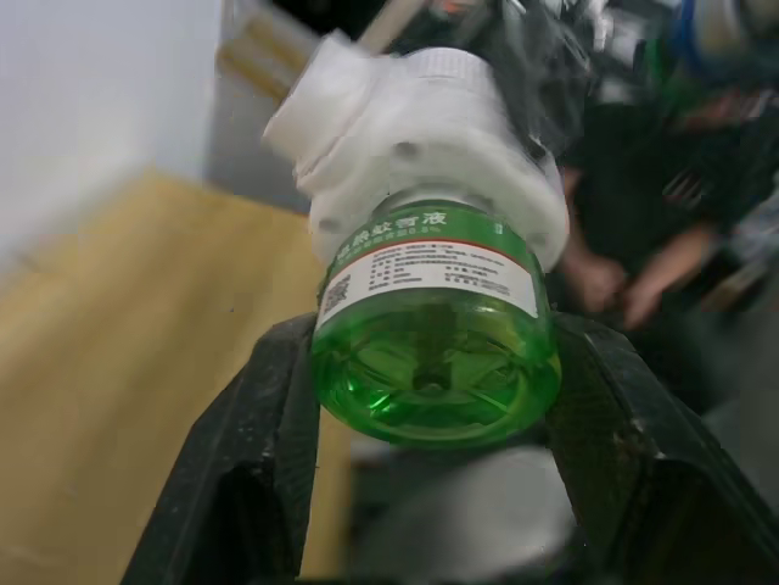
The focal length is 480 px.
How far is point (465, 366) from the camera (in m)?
0.076
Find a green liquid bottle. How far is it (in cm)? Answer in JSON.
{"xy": [433, 352], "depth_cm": 7.4}
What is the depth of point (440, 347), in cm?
7.3
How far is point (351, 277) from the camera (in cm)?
8.0
